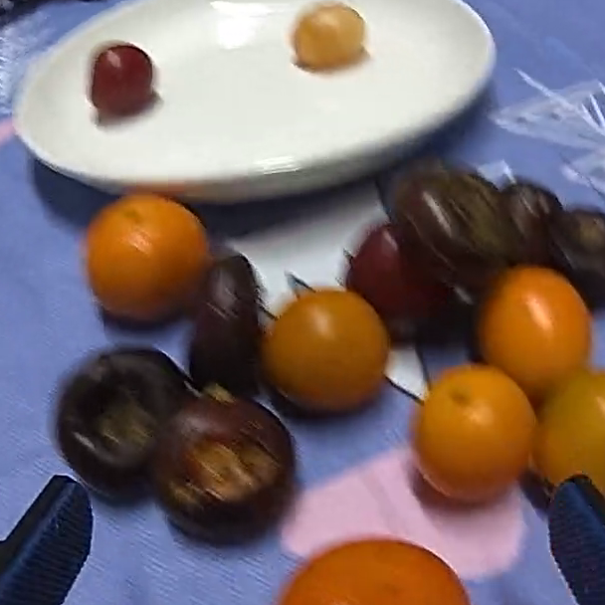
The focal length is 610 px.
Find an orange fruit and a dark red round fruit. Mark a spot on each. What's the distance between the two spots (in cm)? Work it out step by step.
Orange fruit: pixel (474, 426), depth ≈ 14.9 cm
Dark red round fruit: pixel (402, 291), depth ≈ 18.8 cm
Difference across the image ≈ 3.8 cm
Depth difference = 18.8 - 14.9 = 3.9 cm
Total distance = √(difference across the image² + depth difference²) = √(3.8² + 3.9²) = 5.4 cm
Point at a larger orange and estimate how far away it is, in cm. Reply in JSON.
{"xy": [534, 322], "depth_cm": 16.9}
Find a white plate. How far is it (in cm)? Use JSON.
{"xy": [241, 124], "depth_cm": 29.6}
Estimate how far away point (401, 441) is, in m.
0.181
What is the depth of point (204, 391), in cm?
17.4
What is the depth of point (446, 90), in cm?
28.7
